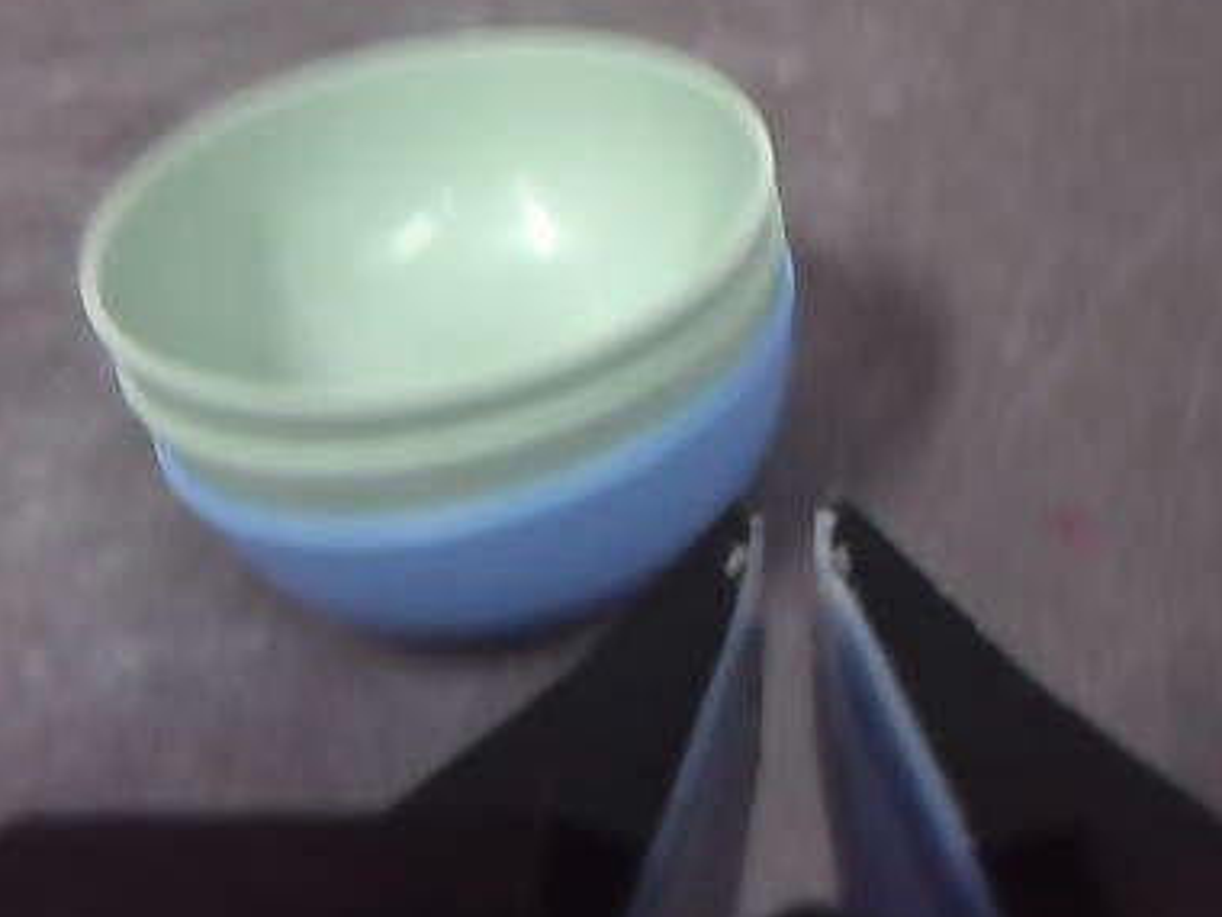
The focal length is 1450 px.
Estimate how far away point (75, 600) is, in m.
0.34
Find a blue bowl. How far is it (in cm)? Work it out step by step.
Pixel: (525, 555)
Endpoints: (252, 564), (775, 417)
Size in the image = √((775 - 252)² + (564 - 417)²) = 543 px
Real size ≈ 10.4 cm
Depth = focal length × real size / size in the image = 1450 × 10.4 / 543 = 27.8 cm
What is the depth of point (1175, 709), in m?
0.26
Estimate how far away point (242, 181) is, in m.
0.33
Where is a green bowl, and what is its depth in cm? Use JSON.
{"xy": [413, 239], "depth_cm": 37.6}
